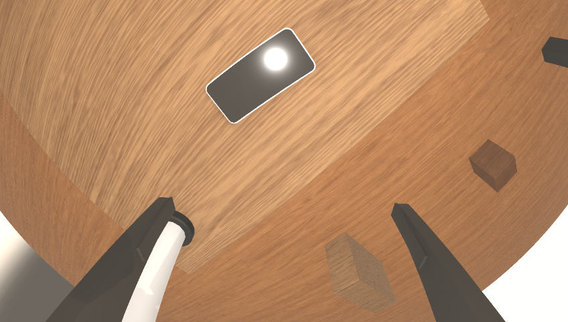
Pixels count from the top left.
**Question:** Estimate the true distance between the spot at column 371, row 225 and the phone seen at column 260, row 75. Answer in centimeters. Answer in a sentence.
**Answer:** As the crow flies, the spot at column 371, row 225 to the phone seen at column 260, row 75 is 162.0cm.

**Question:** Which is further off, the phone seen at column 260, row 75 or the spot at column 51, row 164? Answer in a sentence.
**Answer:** Of the phone seen at column 260, row 75 and the spot at column 51, row 164, the more distant from the viewpoint is the spot at column 51, row 164.

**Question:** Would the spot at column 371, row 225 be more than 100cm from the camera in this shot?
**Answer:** Yep

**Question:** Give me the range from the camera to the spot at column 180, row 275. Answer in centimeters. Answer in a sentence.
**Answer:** Looking through the camera, the spot at column 180, row 275 is about 194.3cm away.

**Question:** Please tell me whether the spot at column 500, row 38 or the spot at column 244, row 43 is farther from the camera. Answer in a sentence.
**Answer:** Given the spot at column 500, row 38 and the spot at column 244, row 43, the farther one from the lens is the spot at column 500, row 38.

